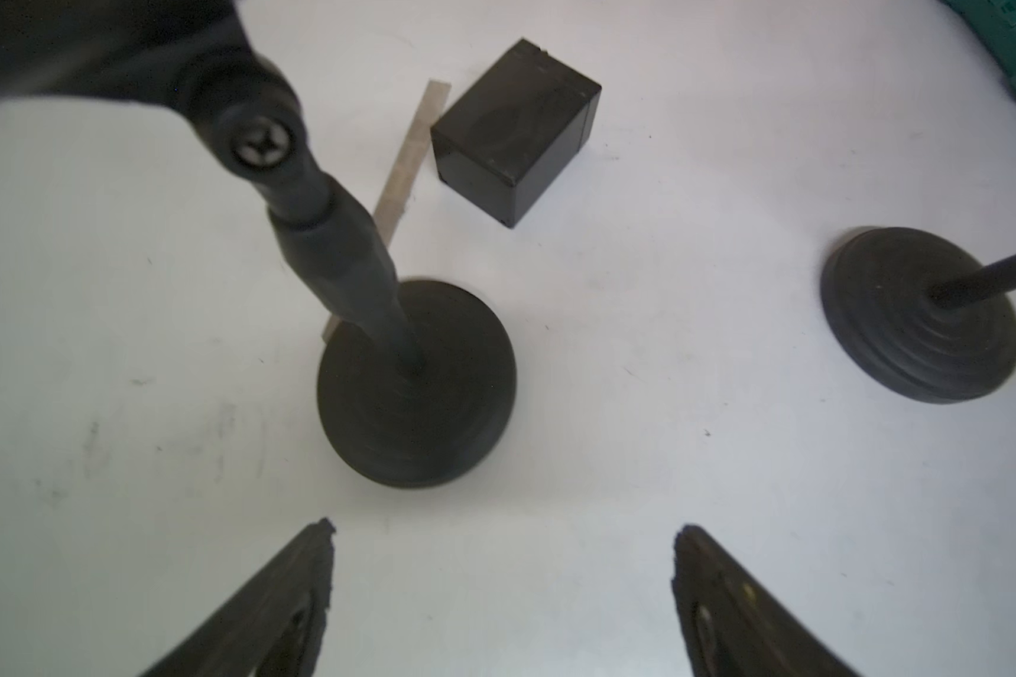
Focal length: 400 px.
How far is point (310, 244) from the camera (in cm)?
9.9
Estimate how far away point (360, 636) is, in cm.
19.1
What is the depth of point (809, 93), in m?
0.34
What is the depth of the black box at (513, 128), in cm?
26.5
